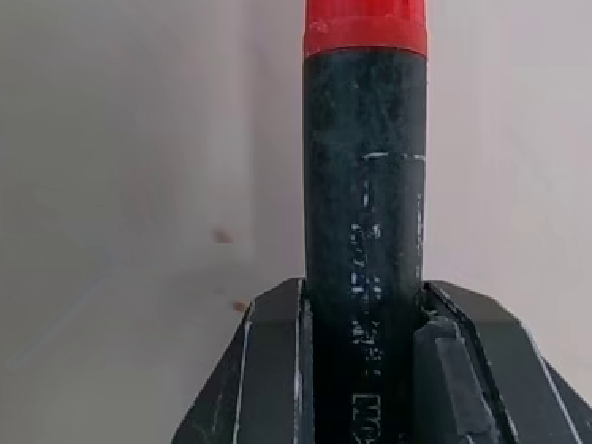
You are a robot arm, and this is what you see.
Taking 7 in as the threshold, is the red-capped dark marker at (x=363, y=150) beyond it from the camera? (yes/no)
No.
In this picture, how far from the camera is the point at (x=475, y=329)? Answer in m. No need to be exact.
Somewhere near 0.07 m.
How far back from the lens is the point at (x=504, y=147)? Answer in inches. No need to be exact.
The camera is 5 in from the point at (x=504, y=147).
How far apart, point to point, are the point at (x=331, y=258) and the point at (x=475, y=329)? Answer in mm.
I'd say 21 mm.
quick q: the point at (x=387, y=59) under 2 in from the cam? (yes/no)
No.
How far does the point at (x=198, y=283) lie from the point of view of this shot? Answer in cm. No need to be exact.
Depth: 11 cm.
